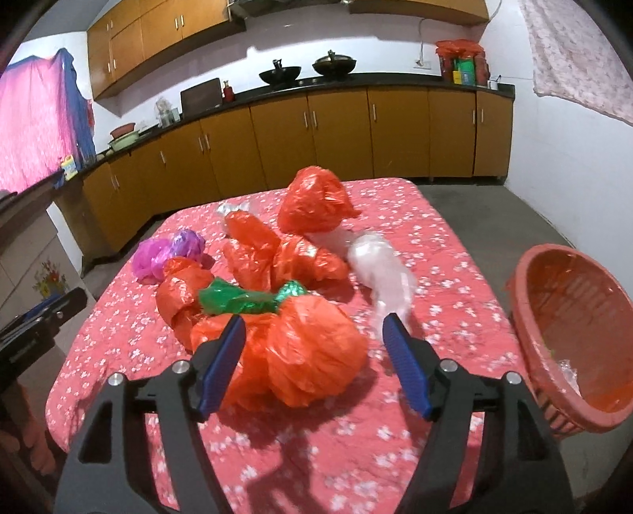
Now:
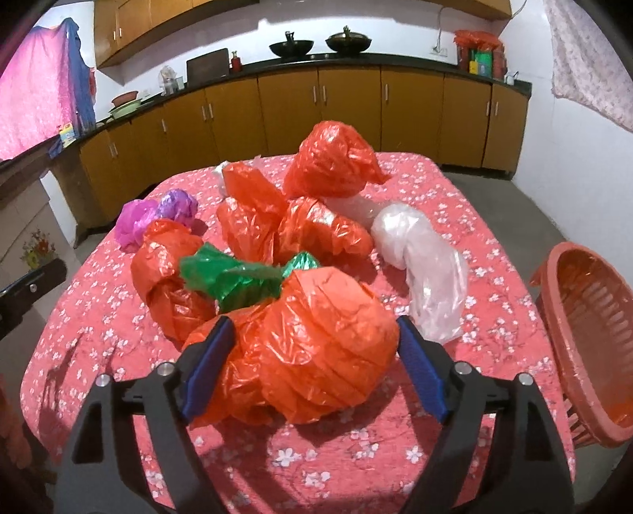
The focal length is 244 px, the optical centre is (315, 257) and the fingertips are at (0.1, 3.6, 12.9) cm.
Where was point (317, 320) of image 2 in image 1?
[307, 333]
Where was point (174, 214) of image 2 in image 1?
[186, 252]
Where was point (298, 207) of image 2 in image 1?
[287, 244]
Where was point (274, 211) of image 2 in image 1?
[268, 248]
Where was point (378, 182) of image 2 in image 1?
[352, 217]
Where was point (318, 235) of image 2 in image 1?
[304, 265]
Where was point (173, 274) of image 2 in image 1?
[192, 302]
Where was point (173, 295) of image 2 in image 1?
[193, 318]
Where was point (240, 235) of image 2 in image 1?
[243, 269]
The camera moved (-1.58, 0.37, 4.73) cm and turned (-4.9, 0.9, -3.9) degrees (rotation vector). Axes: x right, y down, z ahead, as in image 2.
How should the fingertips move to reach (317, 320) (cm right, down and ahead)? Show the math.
In image 1: (307, 333)
Lens distortion: too large to triangulate
Depth by eye ≈ 9.5 cm
Right of the camera = (x - centre x) × depth / focal length = (317 - 315) × 9.5 / 244 = 0.1 cm
Down from the camera = (y - centre y) × depth / focal length = (320 - 257) × 9.5 / 244 = 2.5 cm
Offset = (right, down, depth) - fingertips = (0.1, 2.5, 9.5) - (0.1, 3.6, 12.9) = (0.0, -1.1, -3.4) cm
Between the fingers? no
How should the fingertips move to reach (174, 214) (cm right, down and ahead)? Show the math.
In image 1: (186, 252)
Lens distortion: too large to triangulate
Depth by eye ≈ 22.1 cm
Right of the camera ≈ -14.7 cm
Down from the camera ≈ -4.5 cm
Offset = (right, down, depth) - fingertips = (-14.7, -4.5, 22.1) - (0.1, 3.6, 12.9) = (-14.8, -8.1, 9.2) cm
Between the fingers? no
